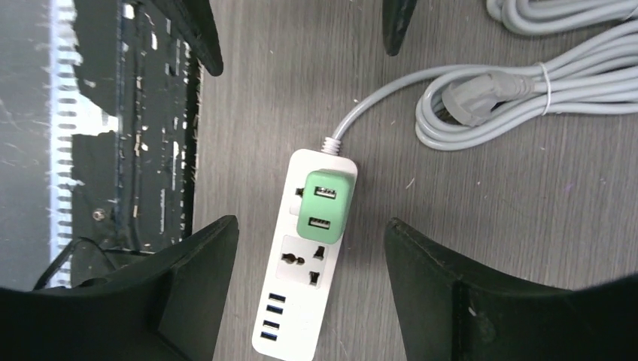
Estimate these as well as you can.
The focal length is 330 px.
the white socket strip at [293, 300] depth along approach from fingertips = 0.6 centimetres
required lateral move for the white socket strip at [293, 300] = Left
